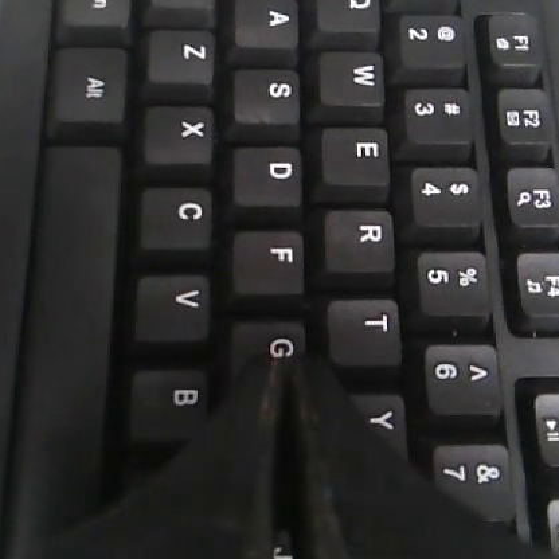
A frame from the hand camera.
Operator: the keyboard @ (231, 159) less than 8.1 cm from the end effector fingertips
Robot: Yes.
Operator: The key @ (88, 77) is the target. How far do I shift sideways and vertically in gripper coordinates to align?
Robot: 4.3 cm to the left / 5.8 cm up.
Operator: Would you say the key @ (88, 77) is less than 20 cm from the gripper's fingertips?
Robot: Yes.
